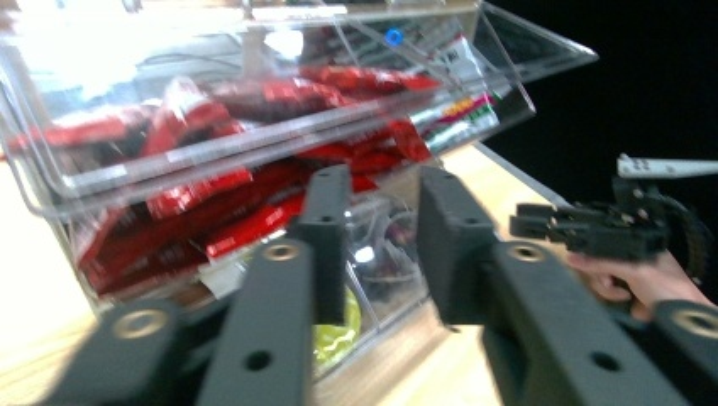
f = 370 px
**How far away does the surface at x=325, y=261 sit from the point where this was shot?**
81mm

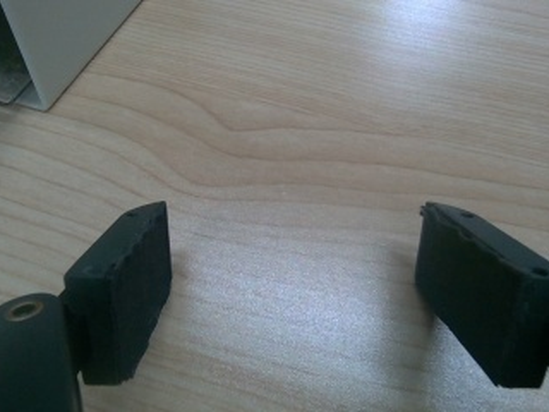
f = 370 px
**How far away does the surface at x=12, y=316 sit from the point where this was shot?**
60mm

